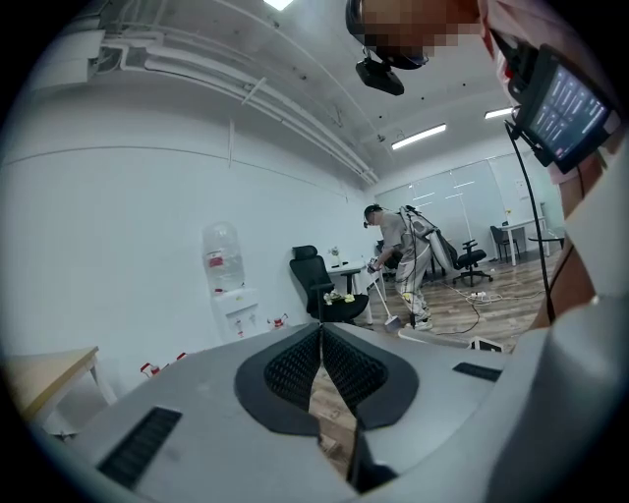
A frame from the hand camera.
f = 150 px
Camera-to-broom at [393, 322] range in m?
1.45

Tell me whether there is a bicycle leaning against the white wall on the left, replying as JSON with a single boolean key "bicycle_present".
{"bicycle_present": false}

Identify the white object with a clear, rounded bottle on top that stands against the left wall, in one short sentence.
It is a water dispenser.

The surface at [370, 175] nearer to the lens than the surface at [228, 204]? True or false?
False

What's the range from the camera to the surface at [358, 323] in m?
1.77

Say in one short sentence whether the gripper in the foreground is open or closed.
The gripper looks closed, with its jaws meeting at the far tips.

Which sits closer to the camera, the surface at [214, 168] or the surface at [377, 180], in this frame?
surface at [214, 168]

